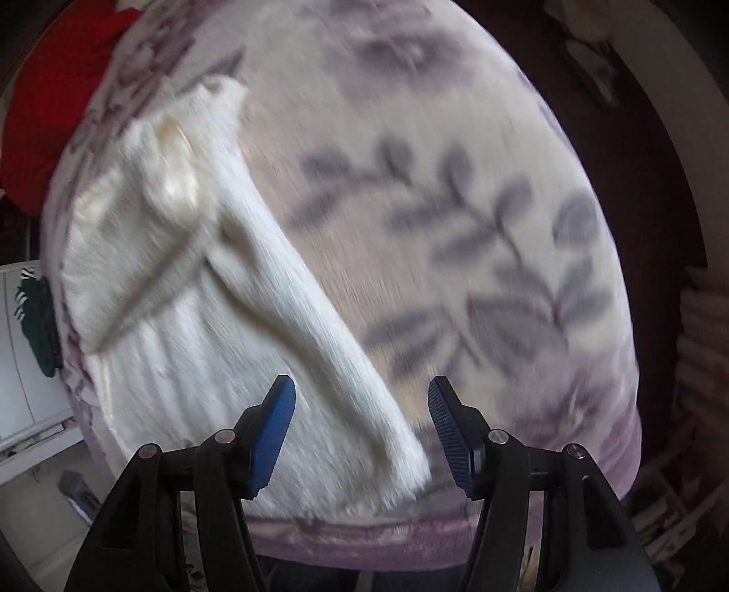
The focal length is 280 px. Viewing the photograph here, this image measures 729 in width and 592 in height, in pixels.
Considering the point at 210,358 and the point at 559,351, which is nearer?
the point at 559,351

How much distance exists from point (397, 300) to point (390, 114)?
0.530 feet

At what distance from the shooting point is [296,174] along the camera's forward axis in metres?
0.20

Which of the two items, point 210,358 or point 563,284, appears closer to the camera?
point 563,284

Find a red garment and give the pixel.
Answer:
(50,105)

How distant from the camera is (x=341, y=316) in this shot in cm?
20.6

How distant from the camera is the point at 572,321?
0.18 metres

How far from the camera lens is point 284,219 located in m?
0.21

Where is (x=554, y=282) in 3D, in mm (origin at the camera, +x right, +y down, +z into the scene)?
(157, -23, 186)

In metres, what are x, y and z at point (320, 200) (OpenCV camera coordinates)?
(-0.031, -0.085, 0.203)

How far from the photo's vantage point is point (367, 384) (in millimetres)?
207

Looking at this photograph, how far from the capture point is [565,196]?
18.6cm

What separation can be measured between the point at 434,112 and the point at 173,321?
33.9cm

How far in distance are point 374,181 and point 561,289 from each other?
0.571ft

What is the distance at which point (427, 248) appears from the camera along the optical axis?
199 millimetres

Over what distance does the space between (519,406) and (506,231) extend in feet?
0.46

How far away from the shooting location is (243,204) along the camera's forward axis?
0.20 meters
